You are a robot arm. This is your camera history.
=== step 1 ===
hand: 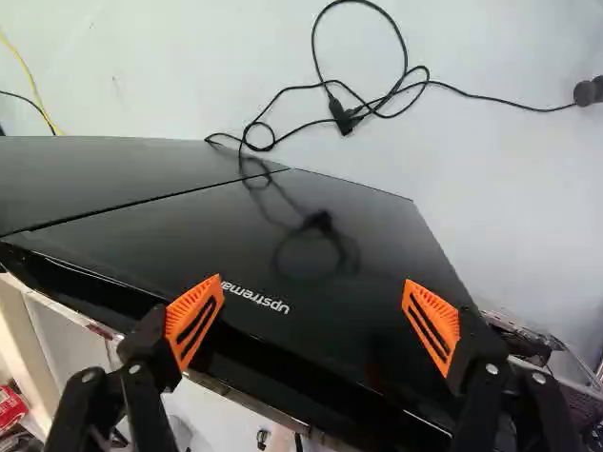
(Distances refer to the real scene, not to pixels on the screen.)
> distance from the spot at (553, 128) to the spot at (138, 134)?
160.1 centimeters
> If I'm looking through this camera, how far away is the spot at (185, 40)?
91.4 centimeters
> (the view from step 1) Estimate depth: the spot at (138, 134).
111.4 centimeters
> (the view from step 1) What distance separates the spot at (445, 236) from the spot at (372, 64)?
64.8 centimeters
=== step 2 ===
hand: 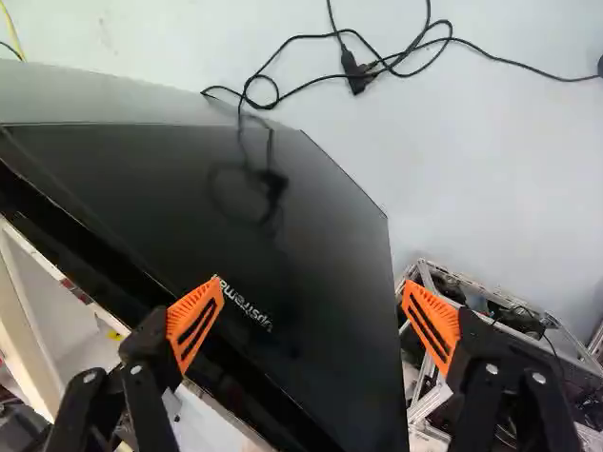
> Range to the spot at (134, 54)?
95.3 centimeters
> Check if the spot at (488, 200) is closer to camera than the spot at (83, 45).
Yes
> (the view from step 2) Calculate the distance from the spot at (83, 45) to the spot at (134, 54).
29.2 centimeters
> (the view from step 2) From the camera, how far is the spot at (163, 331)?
12.2 centimeters
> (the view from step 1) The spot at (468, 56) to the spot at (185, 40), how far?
99.5 centimeters
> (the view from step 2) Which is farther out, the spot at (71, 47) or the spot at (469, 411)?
The spot at (71, 47)
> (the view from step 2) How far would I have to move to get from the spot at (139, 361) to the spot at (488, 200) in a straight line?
98.6 centimeters
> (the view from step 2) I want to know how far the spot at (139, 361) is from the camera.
10.4 centimeters
